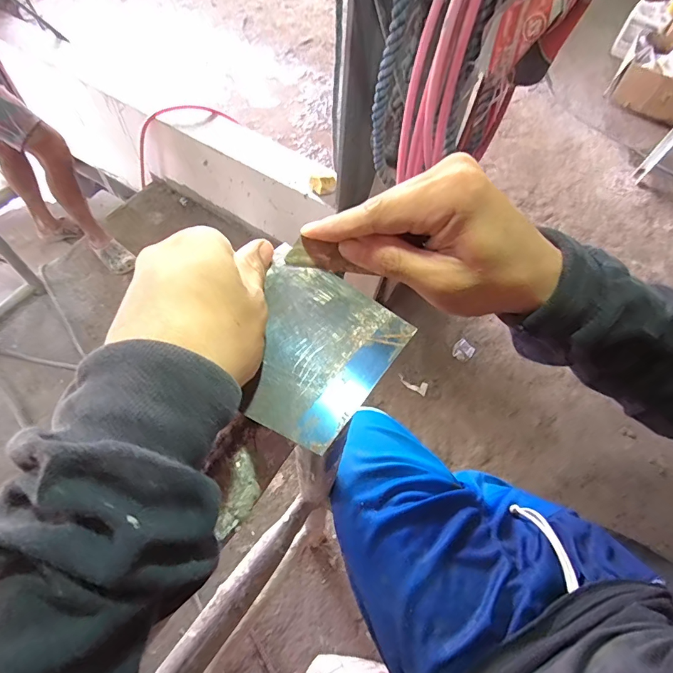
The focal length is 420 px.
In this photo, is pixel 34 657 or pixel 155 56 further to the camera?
pixel 155 56

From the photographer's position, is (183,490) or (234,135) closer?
(183,490)

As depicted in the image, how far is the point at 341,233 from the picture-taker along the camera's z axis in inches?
8.72

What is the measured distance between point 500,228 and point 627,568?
1.690 ft

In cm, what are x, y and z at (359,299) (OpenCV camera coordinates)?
(1.2, -2.0, 22.6)

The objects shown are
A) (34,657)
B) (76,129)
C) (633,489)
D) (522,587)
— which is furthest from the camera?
(76,129)

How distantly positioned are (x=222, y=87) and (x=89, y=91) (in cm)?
73.2

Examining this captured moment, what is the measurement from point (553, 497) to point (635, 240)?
4.185ft

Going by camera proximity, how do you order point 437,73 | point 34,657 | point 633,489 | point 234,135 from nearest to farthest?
1. point 34,657
2. point 437,73
3. point 633,489
4. point 234,135

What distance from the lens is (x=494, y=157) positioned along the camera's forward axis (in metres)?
2.168

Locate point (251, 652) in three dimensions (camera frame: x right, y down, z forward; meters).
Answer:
(-0.230, 0.850, 1.074)

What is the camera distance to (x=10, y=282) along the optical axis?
175.6 cm

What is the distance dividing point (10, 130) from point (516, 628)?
67.17 inches

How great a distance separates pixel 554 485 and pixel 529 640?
1.071 metres

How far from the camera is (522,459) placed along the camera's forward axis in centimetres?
136.1

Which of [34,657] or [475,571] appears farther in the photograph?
[475,571]

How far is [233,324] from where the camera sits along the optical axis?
16.8cm

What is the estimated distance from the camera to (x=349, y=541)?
485mm

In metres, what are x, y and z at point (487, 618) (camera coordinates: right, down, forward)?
(0.148, 0.279, 0.406)

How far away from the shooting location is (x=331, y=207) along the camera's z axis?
4.694 feet

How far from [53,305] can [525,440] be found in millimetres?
1725

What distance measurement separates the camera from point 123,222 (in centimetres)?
178.9

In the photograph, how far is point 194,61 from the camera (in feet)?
7.288
